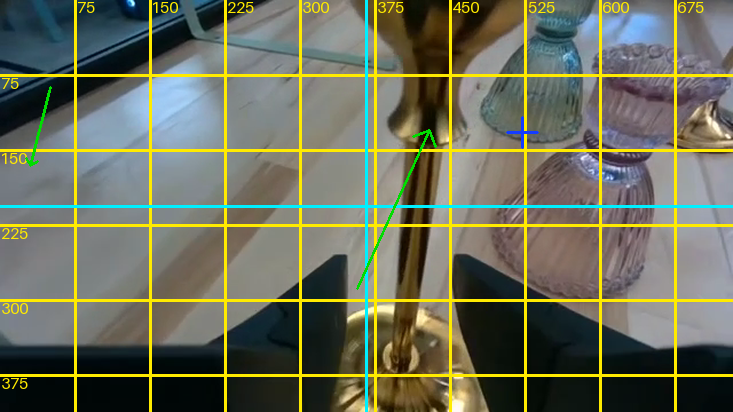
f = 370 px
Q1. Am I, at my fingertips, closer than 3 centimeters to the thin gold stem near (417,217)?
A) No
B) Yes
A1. A) No

